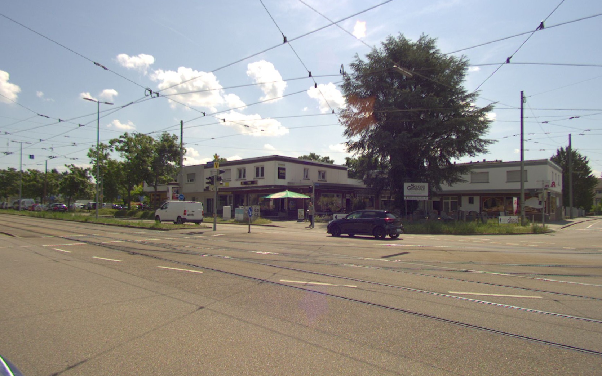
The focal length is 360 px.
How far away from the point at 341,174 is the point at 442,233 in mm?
25914

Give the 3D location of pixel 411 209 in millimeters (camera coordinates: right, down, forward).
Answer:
(11227, 2083, 36597)

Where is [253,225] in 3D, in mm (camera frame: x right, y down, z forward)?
(-4219, 3230, 31582)

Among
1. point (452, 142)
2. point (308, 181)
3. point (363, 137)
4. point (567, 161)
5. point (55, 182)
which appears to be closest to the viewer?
point (452, 142)

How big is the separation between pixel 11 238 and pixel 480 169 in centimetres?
4688

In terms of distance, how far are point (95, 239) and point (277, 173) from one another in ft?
82.7

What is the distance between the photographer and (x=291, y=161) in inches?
1643

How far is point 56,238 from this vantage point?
16.5m

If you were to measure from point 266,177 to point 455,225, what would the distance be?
66.1 ft

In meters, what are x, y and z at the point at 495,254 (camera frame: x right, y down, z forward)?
(6.78, 2.25, 12.63)

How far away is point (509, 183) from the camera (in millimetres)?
43774

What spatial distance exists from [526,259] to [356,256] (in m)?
5.36

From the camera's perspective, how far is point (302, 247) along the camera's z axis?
45.2 feet

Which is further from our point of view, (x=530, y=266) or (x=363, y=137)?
(x=363, y=137)

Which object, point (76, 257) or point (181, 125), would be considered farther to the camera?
point (181, 125)

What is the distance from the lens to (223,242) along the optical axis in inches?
623

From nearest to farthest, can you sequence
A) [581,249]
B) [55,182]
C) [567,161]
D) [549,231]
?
[581,249], [549,231], [55,182], [567,161]

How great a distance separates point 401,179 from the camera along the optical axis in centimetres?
3640

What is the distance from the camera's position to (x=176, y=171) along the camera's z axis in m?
48.8

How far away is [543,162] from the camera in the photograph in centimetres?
4159

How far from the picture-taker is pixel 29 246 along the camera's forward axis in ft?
42.7

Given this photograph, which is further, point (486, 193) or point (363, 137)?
point (486, 193)

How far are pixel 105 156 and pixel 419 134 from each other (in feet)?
135
